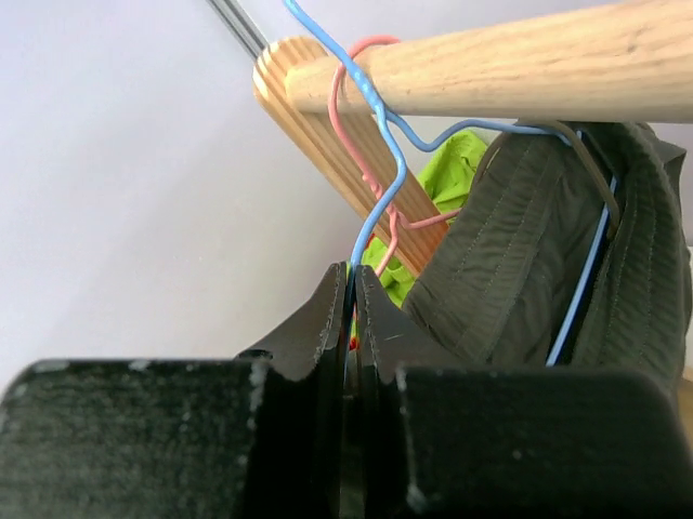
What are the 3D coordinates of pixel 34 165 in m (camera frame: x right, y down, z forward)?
(-0.445, -0.082, 0.591)

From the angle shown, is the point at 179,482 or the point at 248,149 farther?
the point at 248,149

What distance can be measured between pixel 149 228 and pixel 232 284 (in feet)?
0.603

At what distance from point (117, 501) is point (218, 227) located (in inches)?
30.53

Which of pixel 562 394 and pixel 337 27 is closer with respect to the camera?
pixel 562 394

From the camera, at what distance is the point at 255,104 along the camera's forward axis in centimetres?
81.4

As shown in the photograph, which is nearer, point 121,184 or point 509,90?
point 509,90

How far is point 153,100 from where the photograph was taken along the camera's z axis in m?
0.693

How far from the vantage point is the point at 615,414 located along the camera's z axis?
0.036m

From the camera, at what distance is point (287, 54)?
0.228 m

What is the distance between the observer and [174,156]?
2.360ft

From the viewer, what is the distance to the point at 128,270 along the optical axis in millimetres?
678

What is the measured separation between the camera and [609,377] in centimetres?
3.7

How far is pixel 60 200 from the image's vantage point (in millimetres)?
612

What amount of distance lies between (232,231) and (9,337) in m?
0.375

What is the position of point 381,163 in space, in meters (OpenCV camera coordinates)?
(0.019, -0.038, 0.248)

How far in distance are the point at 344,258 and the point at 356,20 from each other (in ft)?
1.709

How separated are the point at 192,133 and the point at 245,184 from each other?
131mm

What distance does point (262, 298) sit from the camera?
33.38 inches

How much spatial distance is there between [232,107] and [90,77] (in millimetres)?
229

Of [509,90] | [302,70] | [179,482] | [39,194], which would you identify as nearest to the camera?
[179,482]

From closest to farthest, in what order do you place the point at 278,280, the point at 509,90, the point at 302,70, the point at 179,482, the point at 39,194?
the point at 179,482
the point at 509,90
the point at 302,70
the point at 39,194
the point at 278,280

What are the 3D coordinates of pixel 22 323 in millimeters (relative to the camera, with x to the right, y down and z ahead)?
(-468, 144, 586)
